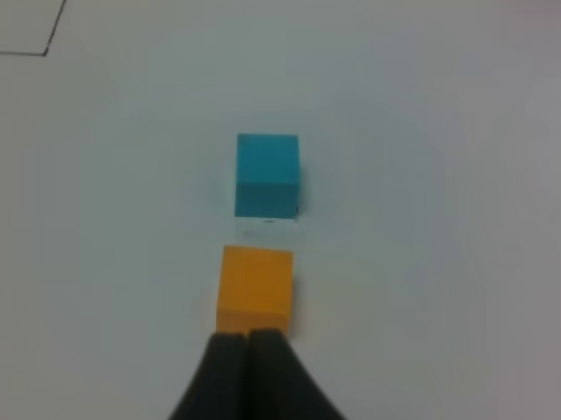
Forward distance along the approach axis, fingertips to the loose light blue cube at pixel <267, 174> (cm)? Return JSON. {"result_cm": 28.2}
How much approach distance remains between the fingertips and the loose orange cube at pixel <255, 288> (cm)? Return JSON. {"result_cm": 21.4}
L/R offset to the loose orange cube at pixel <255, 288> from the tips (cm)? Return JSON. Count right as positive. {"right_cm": 2.4}
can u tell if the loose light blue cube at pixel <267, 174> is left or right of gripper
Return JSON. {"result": "right"}
